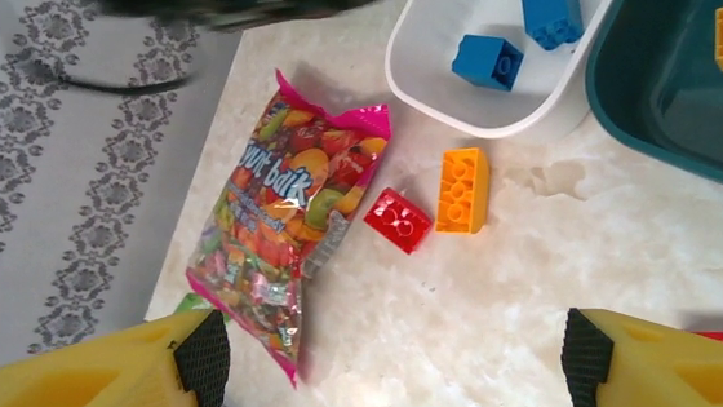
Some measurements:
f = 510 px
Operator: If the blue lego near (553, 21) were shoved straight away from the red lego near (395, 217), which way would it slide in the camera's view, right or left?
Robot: Right
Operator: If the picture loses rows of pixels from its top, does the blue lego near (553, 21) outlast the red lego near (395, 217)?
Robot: No
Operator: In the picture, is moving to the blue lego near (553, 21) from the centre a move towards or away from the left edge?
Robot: Away from
